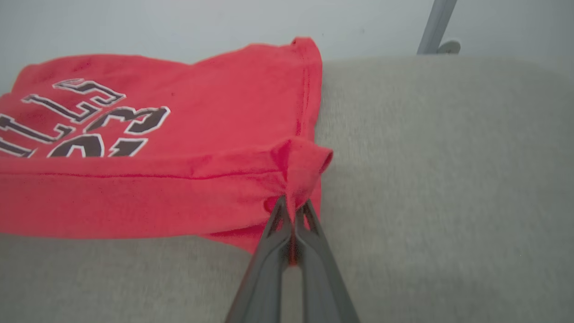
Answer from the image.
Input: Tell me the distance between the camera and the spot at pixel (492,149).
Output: 0.170 meters
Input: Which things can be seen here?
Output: I can see a red garment with lettering, gripper jaws, a grey surface, a pale wall and part of a grey pole.
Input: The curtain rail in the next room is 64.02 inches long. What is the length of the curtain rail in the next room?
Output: The curtain rail is 64.02 inches long.
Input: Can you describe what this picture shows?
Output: A gripper is pinching a red garment with black and white lettering, which is partly folded over on a grey surface.
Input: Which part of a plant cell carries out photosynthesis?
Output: The chloroplast
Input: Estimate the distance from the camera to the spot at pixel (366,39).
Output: 0.414 meters
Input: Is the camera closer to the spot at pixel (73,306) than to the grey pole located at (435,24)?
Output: Yes
